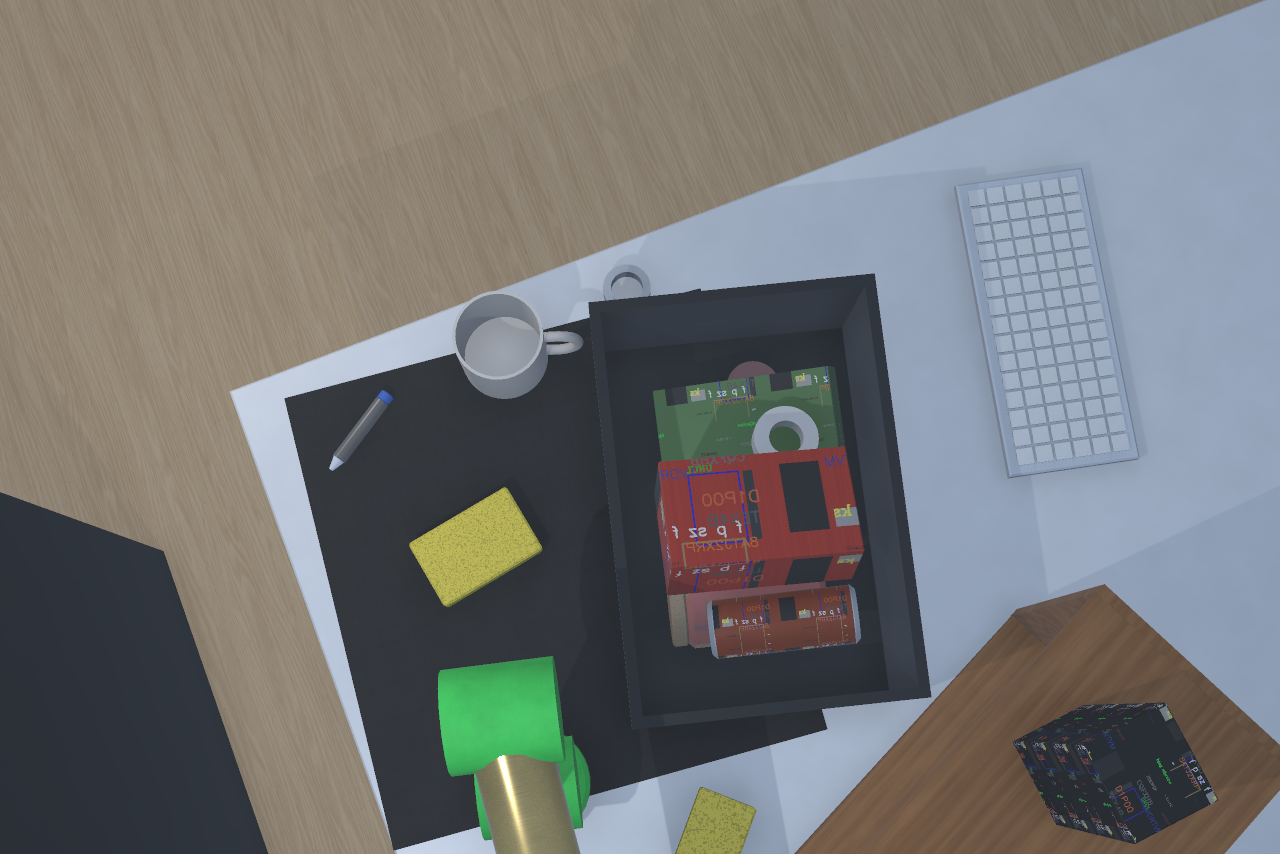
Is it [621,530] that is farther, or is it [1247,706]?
[1247,706]

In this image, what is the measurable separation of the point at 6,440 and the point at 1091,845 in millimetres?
1672

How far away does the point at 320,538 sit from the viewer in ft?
5.362

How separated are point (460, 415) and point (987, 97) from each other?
1.162 metres

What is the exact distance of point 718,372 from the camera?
5.454 feet

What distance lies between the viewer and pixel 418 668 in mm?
1613

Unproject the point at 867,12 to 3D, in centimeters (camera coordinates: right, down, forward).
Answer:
(33.8, -61.6, 248.4)

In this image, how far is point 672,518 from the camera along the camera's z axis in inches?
56.56

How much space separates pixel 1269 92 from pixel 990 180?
310 millimetres

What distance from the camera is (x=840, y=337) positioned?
1.669 metres

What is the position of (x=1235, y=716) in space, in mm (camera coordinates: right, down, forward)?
(467, 227, 1310)

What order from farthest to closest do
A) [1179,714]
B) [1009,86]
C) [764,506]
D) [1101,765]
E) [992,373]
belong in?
[1009,86]
[992,373]
[764,506]
[1179,714]
[1101,765]

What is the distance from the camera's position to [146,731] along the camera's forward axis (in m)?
1.922

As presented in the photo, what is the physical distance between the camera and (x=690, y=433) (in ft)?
5.250

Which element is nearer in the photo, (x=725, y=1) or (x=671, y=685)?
(x=671, y=685)

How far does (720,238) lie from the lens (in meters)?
1.690

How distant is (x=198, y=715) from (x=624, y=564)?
950 mm
